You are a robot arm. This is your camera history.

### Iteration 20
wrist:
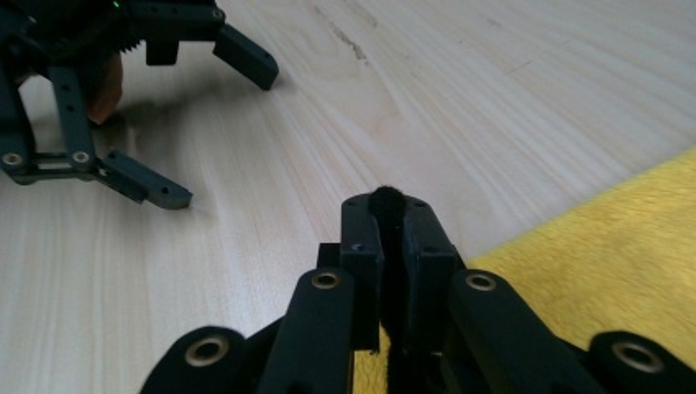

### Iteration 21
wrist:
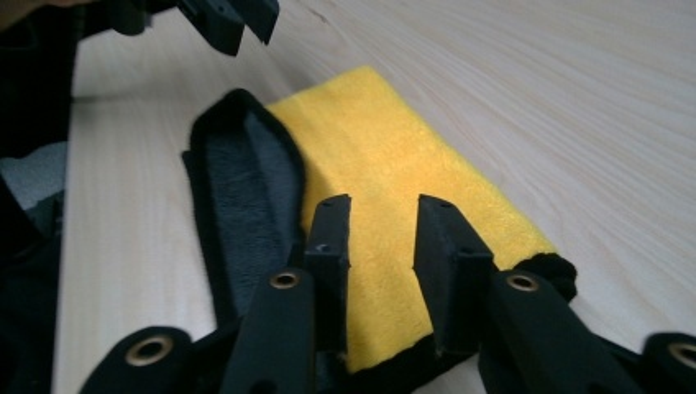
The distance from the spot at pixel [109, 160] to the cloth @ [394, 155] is 224 mm.
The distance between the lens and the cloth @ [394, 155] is 214 mm.
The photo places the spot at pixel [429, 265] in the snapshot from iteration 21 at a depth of 88 mm.
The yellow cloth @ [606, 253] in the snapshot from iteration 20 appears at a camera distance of 119 mm.
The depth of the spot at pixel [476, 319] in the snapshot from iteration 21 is 75 mm.
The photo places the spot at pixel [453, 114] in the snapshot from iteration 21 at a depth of 250 mm.
